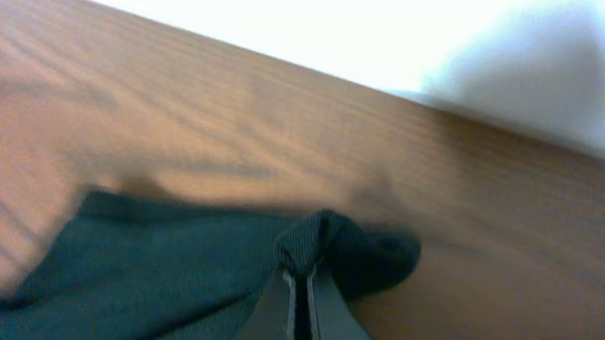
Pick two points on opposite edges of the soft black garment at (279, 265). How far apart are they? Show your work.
Physical size ≈ 16.7 cm
Opposite edges: (40, 265), (414, 265)
Size in pixels = 414 - 40 = 374 px
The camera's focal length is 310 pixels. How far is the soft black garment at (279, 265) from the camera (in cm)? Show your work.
Distance from the camera = focal length * physical size / size in pixels = 310 * 16.7 / 374 = 13.8 cm
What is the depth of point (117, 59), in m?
0.188
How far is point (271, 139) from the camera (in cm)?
15.9
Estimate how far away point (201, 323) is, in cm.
12.5
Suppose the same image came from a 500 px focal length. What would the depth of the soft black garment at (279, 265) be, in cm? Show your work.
Distance from the camera = focal length * physical size / size in pixels = 500 * 16.7 / 374 = 22.3 cm
